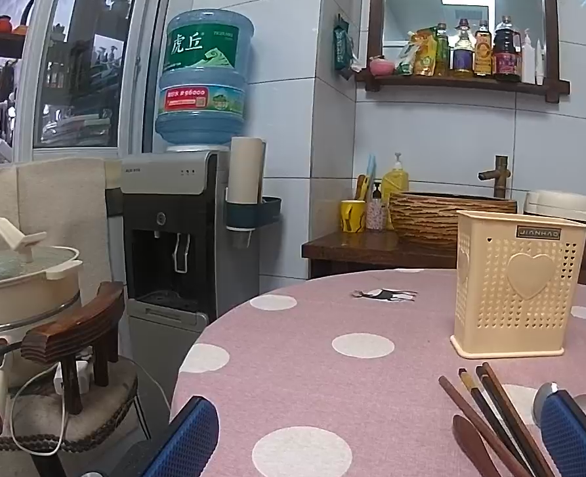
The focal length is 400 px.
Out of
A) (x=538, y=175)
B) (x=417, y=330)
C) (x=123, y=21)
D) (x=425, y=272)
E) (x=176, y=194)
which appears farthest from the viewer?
(x=538, y=175)

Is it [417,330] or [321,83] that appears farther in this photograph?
[321,83]

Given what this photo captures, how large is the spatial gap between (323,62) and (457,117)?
1.736ft

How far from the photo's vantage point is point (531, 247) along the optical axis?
0.35 meters

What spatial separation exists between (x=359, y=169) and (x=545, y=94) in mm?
742

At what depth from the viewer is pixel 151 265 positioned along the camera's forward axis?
1.11 metres

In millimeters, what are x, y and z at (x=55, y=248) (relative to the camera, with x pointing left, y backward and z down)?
(464, -682, 6)

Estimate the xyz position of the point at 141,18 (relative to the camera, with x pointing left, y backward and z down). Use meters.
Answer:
(0.515, -1.085, -0.695)

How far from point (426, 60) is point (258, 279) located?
0.93m

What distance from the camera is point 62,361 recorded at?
17.63 inches

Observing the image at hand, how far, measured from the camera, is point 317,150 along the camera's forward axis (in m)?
1.18

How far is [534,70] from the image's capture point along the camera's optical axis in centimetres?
110.2

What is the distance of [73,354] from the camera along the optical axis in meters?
0.46

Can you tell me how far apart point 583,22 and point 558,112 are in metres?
0.40

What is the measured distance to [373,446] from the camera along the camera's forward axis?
10.08 inches

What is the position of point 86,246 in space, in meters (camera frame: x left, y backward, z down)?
(0.569, -0.997, 0.006)

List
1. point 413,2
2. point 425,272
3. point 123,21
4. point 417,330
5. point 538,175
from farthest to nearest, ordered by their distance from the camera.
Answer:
point 413,2
point 538,175
point 123,21
point 425,272
point 417,330

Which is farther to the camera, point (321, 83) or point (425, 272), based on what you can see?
point (321, 83)

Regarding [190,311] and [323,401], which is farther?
[190,311]

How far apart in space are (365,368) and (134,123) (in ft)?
3.60

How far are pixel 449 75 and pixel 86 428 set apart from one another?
137.8 centimetres

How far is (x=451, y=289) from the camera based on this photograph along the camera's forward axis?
64.9 cm

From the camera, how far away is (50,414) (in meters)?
0.45
